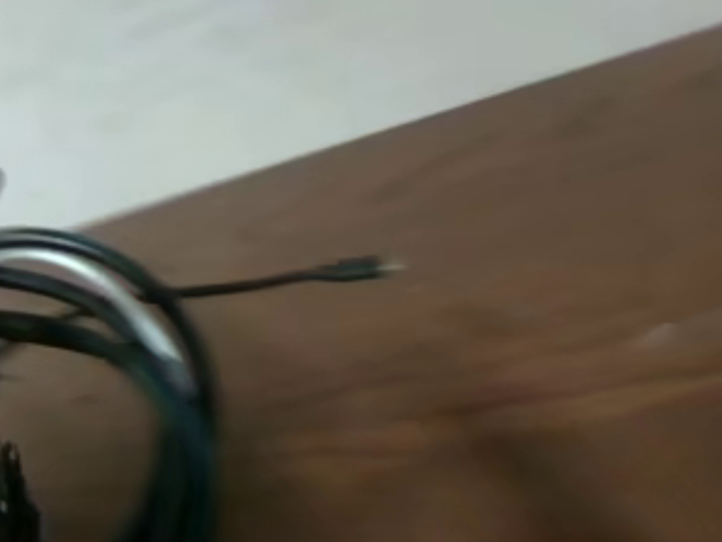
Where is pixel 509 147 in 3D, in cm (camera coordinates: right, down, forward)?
(10.0, -8.4, 52.1)

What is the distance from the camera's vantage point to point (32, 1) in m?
0.61

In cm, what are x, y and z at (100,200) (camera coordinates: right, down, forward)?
(-22.8, -6.3, 70.7)

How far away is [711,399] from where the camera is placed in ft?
0.97

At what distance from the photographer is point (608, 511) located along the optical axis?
279mm

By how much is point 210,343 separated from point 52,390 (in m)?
0.11

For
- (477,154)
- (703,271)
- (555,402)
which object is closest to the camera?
(555,402)

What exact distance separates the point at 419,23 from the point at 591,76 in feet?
0.43

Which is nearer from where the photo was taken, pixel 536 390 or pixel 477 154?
pixel 536 390

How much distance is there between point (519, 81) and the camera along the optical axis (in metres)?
0.59

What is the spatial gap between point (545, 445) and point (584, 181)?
0.19 m

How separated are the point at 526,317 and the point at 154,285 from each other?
292mm

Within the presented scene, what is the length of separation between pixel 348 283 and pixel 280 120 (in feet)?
0.72

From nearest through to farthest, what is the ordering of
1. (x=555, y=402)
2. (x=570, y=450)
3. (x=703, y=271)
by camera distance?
(x=570, y=450), (x=555, y=402), (x=703, y=271)

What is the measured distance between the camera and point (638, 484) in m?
0.28

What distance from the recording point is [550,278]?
15.55 inches

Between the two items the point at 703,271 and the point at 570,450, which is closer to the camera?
the point at 570,450

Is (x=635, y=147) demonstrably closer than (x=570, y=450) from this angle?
No

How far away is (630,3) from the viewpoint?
0.54 m

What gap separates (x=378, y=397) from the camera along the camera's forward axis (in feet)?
1.24

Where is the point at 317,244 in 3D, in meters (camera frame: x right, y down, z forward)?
(-0.028, -0.018, 0.524)

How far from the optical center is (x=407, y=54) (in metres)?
0.59

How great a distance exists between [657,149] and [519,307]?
0.14 meters
